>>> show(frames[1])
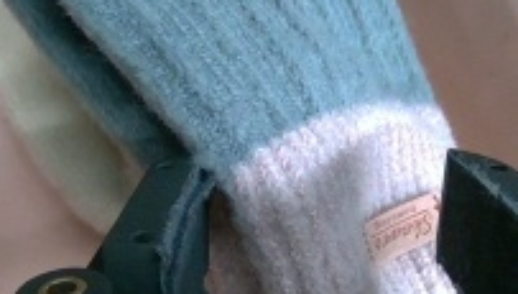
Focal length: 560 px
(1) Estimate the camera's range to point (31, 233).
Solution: About 6.8 inches
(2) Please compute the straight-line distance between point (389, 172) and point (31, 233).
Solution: About 4.7 inches
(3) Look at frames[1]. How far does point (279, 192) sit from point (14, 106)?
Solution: About 4.7 inches
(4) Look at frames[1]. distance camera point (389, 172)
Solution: About 4.1 inches
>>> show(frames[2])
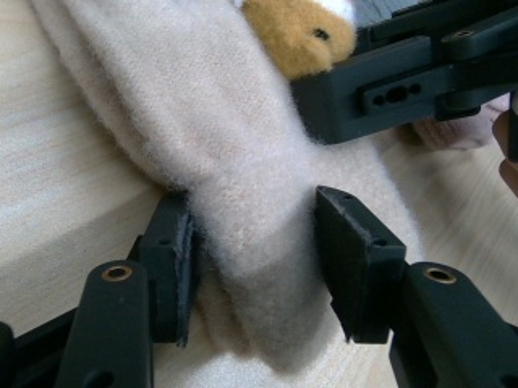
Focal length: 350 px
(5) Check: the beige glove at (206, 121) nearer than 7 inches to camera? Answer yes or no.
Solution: Yes
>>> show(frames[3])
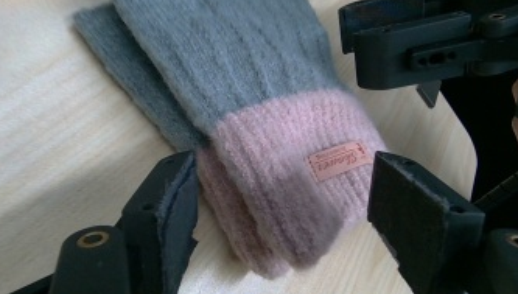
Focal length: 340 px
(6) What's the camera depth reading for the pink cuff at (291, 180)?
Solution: About 4.8 inches
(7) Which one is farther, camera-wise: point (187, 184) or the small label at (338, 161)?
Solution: The small label at (338, 161)
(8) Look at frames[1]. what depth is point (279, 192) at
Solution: About 3.6 inches
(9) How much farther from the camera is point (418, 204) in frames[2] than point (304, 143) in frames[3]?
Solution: 2.4 inches
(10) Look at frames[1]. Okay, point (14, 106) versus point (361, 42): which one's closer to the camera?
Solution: Point (361, 42)
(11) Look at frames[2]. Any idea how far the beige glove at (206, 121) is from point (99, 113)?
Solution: About 1.4 inches
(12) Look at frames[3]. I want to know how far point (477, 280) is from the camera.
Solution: About 2.7 inches
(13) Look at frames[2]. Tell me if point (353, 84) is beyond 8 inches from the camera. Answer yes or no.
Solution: No
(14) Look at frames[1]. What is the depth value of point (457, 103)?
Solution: About 7.7 inches
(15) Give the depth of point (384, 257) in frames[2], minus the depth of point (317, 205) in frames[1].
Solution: -0.9 inches
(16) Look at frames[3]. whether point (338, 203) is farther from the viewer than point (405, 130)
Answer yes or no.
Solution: No
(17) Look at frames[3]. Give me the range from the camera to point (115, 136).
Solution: About 4.6 inches
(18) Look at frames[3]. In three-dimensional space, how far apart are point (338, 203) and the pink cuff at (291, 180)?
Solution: About 0.8 inches
